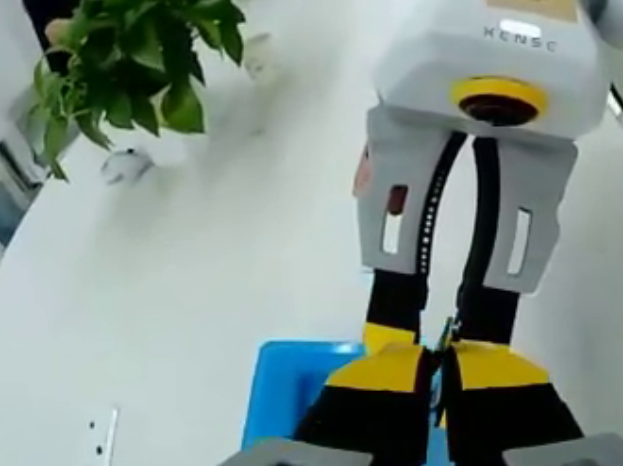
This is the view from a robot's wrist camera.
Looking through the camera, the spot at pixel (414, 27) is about 8.8 cm away.
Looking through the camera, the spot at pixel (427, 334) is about 29.3 cm away.
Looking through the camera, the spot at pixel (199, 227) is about 49.2 cm away.
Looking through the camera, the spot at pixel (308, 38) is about 79.3 cm away.
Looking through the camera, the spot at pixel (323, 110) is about 56.0 cm away.
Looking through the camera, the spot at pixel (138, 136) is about 64.9 cm away.
